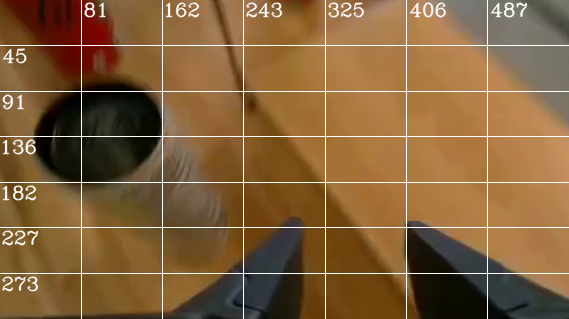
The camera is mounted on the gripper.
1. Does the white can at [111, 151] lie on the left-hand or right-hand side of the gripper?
left
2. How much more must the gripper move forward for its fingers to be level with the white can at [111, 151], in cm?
6.0 centimetres
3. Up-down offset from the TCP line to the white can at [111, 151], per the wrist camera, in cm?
0.6 centimetres up
